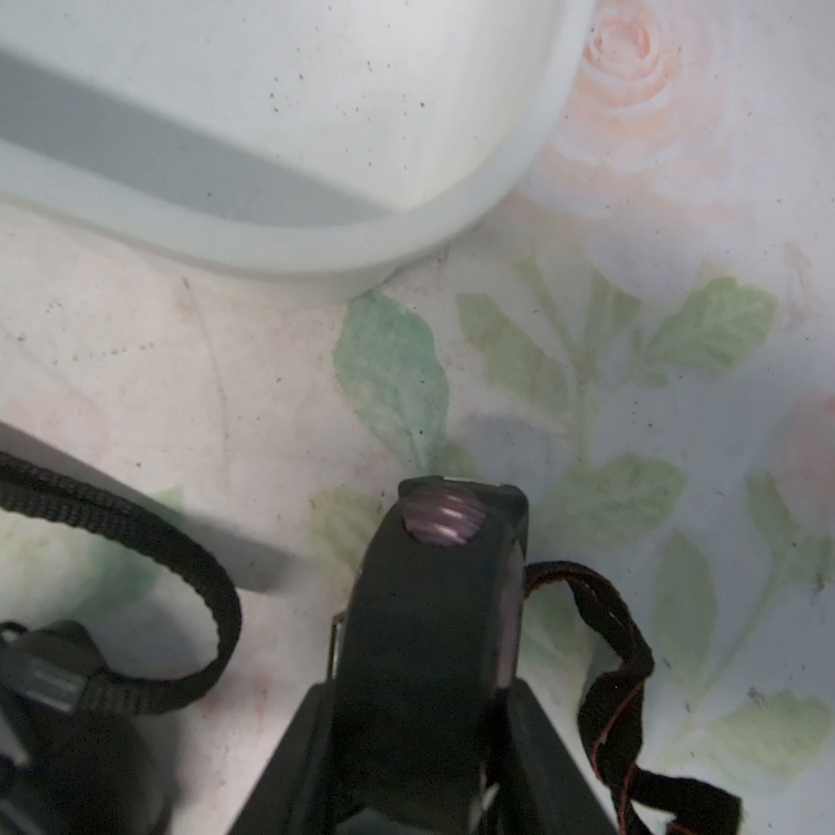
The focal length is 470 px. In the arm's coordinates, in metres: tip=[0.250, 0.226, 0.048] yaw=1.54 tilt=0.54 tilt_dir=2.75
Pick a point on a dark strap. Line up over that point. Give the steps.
Dark strap: at (616, 769)
Where the gripper would land: (409, 700)
Gap right in the picture ≈ 0.067 m
Gap up in the picture ≈ -0.038 m
Picture right, in the arm's axes = (cos(yaw), sin(yaw)) = (cos(1.54), sin(1.54)) = (0.031, 1.000)
Picture up, in the arm's axes = (-sin(yaw), cos(yaw)) = (-1.000, 0.031)
Move = gap right · picture right + gap up · picture up = 0.067 · (0.031, 1.000) + (-0.038) · (-1.000, 0.031) = (0.040, 0.066) m
Target = tip + move = (0.250, 0.226) + (0.040, 0.066) = (0.290, 0.292) m
Distance to move = √(0.040² + 0.066²) = 0.077 m
Lined up before moving (within 0.02 m)? 0.077 ≥ 0.02, so no
